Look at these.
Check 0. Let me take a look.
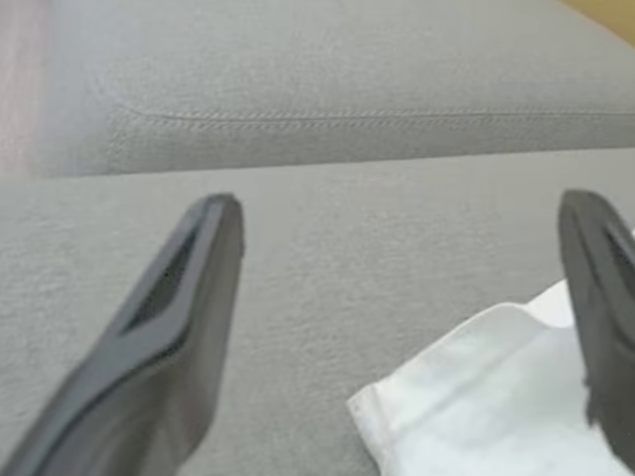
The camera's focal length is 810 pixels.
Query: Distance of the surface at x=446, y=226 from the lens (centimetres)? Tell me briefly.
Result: 36.2 centimeters or so.
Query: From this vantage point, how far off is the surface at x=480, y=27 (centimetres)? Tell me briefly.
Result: 70.0 centimeters.
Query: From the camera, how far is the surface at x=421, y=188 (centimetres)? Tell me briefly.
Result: Depth: 40.0 centimeters.
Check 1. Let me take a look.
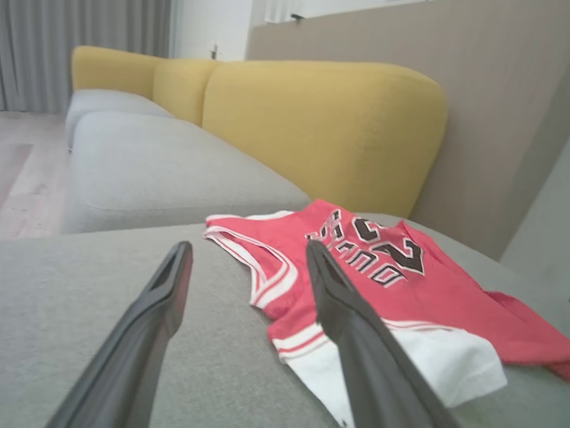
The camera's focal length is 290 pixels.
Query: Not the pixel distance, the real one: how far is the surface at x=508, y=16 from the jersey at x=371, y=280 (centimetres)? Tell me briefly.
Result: Looks like 82.5 centimeters.
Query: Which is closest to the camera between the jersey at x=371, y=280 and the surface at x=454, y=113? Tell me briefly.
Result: The jersey at x=371, y=280 is nearer.
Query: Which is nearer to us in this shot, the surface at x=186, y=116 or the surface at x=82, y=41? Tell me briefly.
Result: Should be the surface at x=186, y=116.
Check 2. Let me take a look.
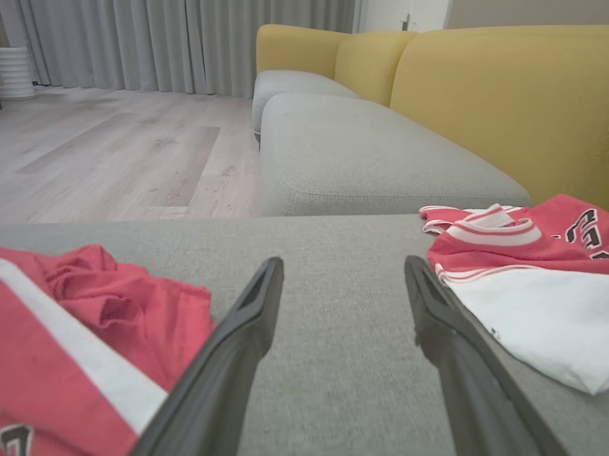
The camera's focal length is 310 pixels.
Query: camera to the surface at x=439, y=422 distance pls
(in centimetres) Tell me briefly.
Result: Roughly 15.0 centimeters from the viewpoint.
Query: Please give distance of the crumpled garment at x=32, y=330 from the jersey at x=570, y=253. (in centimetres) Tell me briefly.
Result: Close to 36.4 centimeters.
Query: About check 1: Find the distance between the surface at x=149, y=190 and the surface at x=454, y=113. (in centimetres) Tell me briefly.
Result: Roughly 82.5 centimeters in a straight line.
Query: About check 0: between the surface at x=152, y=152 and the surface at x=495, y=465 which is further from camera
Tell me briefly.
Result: The surface at x=152, y=152 lies farther out.
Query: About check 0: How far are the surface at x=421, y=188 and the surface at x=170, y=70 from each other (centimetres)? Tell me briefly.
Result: Straight line: 26.9 centimeters.
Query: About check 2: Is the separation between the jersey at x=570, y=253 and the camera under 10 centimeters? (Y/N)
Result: N
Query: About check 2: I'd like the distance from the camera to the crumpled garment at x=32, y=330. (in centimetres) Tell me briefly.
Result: About 14.5 centimeters.
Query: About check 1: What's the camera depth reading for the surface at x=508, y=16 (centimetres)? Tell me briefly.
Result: Somewhere near 75.0 centimeters.
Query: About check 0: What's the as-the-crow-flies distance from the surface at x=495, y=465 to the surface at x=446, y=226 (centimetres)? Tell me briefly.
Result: Looks like 14.9 centimeters.
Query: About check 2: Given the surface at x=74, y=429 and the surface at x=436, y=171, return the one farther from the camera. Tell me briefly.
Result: It would be the surface at x=436, y=171.
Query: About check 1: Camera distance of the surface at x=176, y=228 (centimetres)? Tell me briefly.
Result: About 38.4 centimeters.
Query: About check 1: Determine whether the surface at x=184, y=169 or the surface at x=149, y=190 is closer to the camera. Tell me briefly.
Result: It looks like the surface at x=149, y=190 is nearer.
